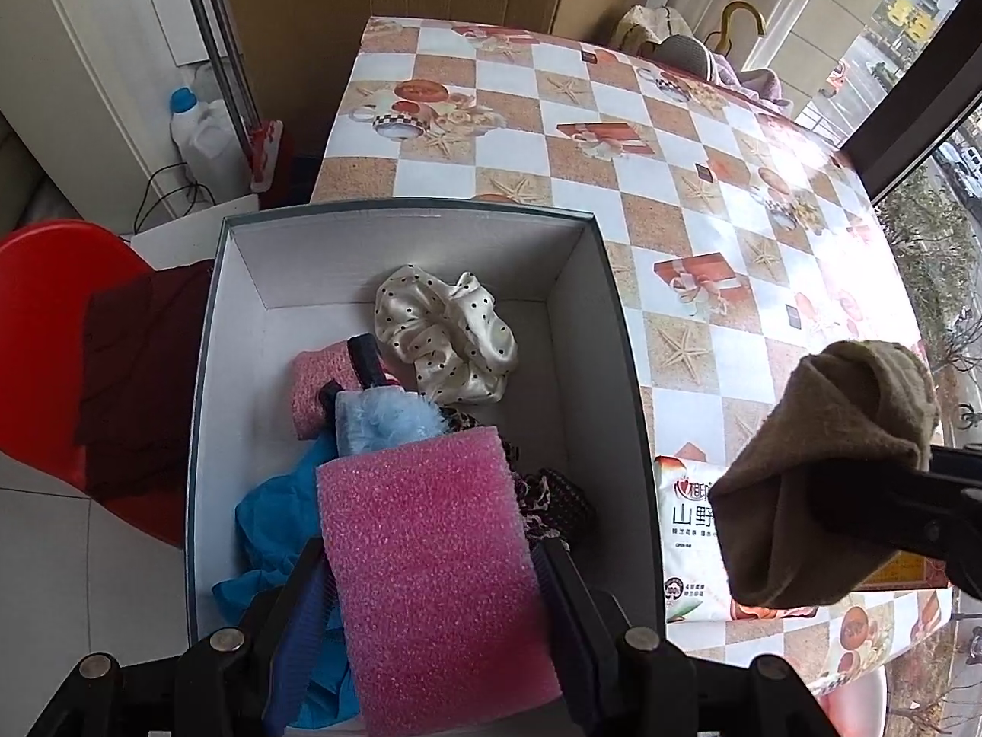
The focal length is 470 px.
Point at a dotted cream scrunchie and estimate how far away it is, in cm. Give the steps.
Location: (444, 336)
Edges: (389, 275), (503, 393)
Size in the image = √((503 − 389)² + (393 − 275)²) = 164 px
Physical size ≈ 10.2 cm
Distance from the camera = focal length × physical size ÷ size in the image = 470 × 10.2 ÷ 164 = 29.2 cm
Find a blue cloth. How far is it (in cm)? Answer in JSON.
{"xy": [277, 522], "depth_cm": 22.1}
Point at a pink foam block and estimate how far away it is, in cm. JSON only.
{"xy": [433, 591], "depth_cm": 10.0}
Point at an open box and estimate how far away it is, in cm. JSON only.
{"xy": [399, 233], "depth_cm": 24.4}
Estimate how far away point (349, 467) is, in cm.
11.1
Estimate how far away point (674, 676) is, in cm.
6.4
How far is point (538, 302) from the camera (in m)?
0.319
